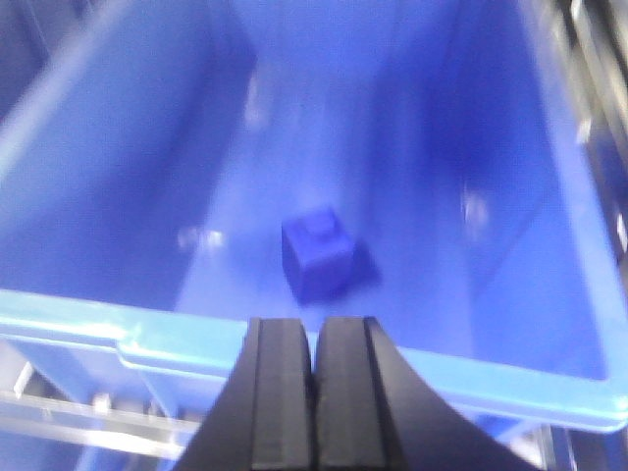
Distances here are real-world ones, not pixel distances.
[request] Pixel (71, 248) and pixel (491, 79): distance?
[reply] 40 centimeters
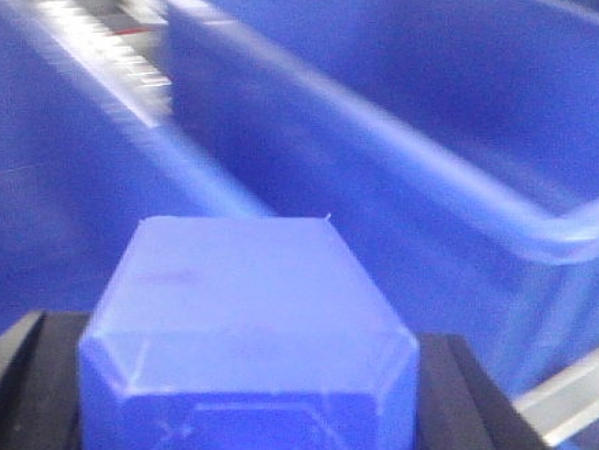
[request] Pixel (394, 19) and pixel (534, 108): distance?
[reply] 25 centimeters
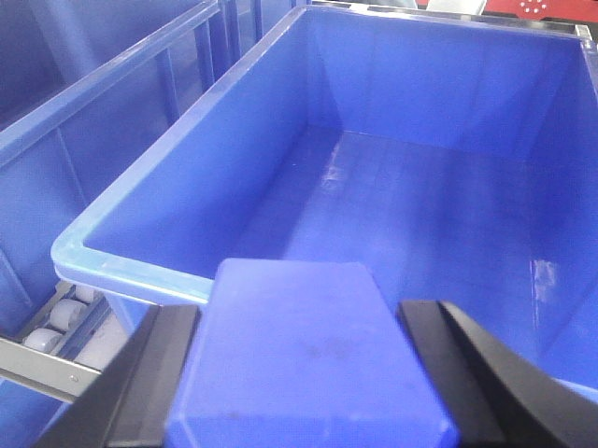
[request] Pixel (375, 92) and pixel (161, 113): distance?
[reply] 29 centimeters
